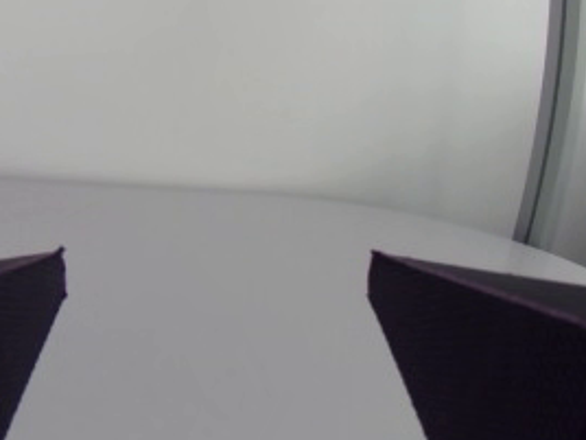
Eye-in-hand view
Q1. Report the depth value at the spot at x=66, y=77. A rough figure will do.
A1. It's roughly 69 cm from the lens.

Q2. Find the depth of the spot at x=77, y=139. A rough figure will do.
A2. 73 cm from the camera.

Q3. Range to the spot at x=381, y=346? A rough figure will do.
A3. About 43 cm from the camera.

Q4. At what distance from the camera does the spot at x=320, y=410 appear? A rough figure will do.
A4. 35 cm or so.

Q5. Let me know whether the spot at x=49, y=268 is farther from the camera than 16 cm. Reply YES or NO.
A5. NO

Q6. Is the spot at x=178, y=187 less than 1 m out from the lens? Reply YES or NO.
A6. YES

